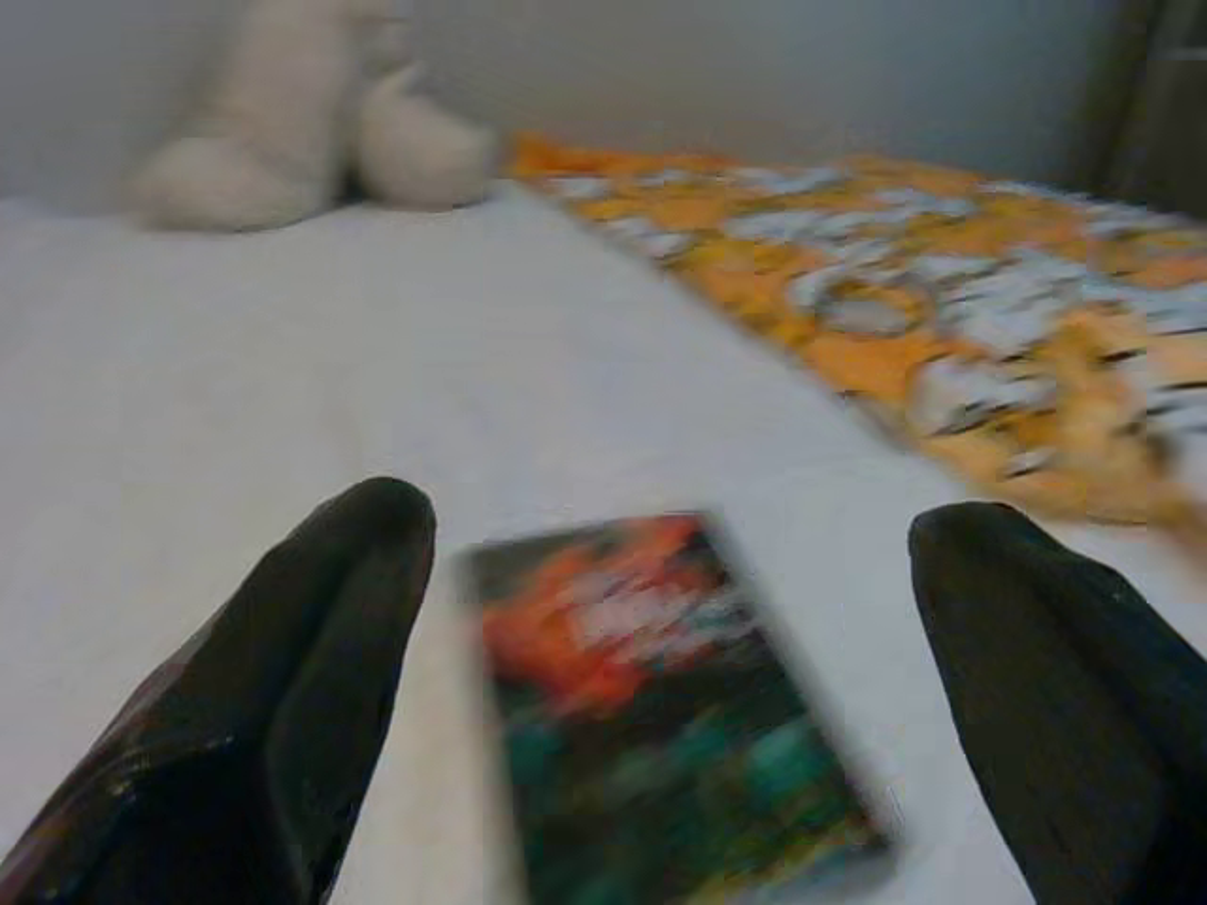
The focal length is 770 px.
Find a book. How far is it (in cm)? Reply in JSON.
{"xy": [676, 773], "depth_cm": 30.8}
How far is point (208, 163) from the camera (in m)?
0.954
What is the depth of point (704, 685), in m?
0.346
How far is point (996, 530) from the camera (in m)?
0.088
